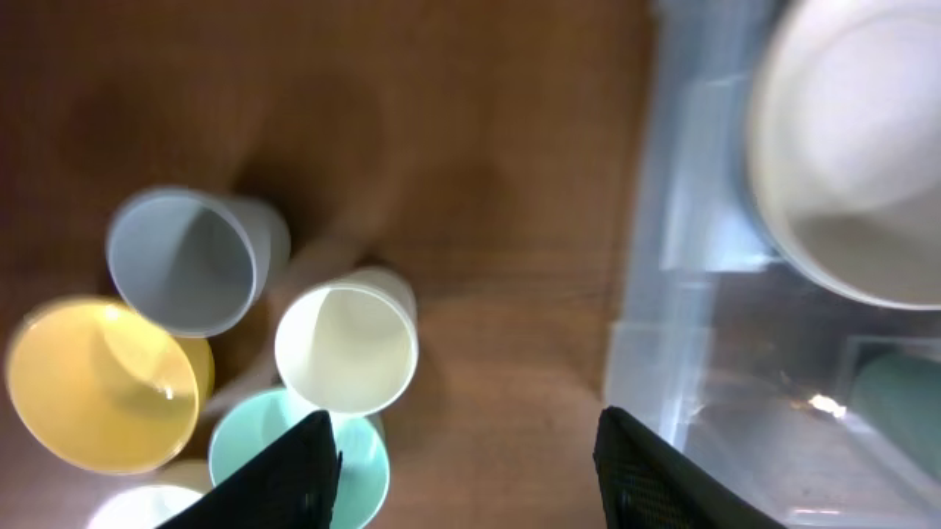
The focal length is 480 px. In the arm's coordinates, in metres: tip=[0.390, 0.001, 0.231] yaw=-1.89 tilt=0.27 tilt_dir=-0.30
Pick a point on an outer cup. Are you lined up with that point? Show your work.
Outer cup: pixel (187, 257)
Going straight down, the gripper lands at: (471, 251)
Error right in the picture ~ -0.174 m
Error up in the picture ~ 0.000 m
Picture right, in the arm's axes = (cos(yaw), sin(yaw)) = (cos(-1.89), sin(-1.89)) = (-0.314, -0.949)
Picture up, in the arm's axes = (-sin(yaw), cos(yaw)) = (0.949, -0.314)
Move = error right * picture right + error up * picture up = -0.174 * (-0.314, -0.949) + 0.000 * (0.949, -0.314) = (0.055, 0.165) m
Target = tip + move = (0.390, 0.001) + (0.055, 0.165) = (0.445, 0.166) m
Distance to move = sqrt(0.055**2 + 0.165**2) = 0.174 m
Lined up (within 0.02 m)? 0.174 >= 0.02, so no
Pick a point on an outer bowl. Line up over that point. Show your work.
Outer bowl: pixel (100, 385)
Going straight down, the gripper lands at: (471, 251)
Error right in the picture ~ -0.270 m
Error up in the picture ~ -0.102 m
Picture right, in the arm's axes = (cos(yaw), sin(yaw)) = (cos(-1.89), sin(-1.89)) = (-0.314, -0.949)
Picture up, in the arm's axes = (-sin(yaw), cos(yaw)) = (0.949, -0.314)
Move = error right * picture right + error up * picture up = -0.270 * (-0.314, -0.949) + (-0.102) * (0.949, -0.314) = (-0.012, 0.288) m
Target = tip + move = (0.390, 0.001) + (-0.012, 0.288) = (0.378, 0.289) m
Distance to move = sqrt((-0.012)**2 + 0.288**2) = 0.288 m
Already lined up (within 0.02 m)? 0.288 >= 0.02, so no
